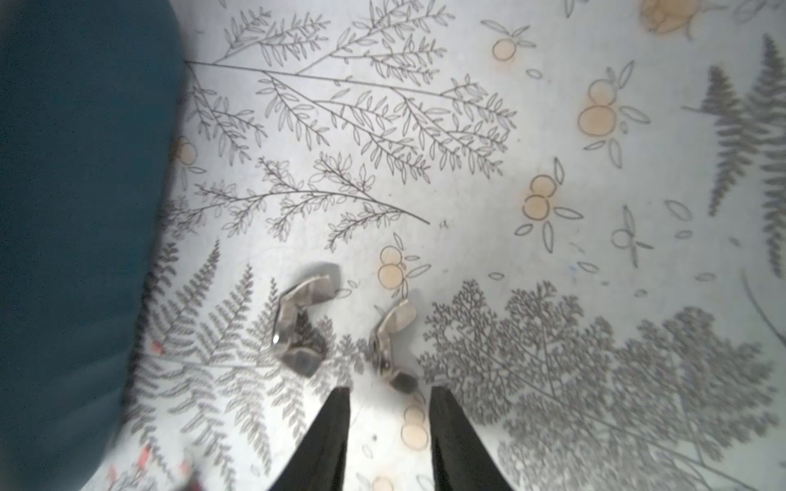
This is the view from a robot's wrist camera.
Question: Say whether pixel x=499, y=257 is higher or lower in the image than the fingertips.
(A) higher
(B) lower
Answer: A

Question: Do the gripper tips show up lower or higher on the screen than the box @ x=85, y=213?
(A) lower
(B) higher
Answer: A

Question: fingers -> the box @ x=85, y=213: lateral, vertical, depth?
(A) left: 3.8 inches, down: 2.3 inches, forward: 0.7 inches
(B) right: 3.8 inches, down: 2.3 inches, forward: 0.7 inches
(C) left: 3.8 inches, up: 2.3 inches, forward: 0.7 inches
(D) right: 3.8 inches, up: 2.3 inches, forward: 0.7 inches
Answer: C

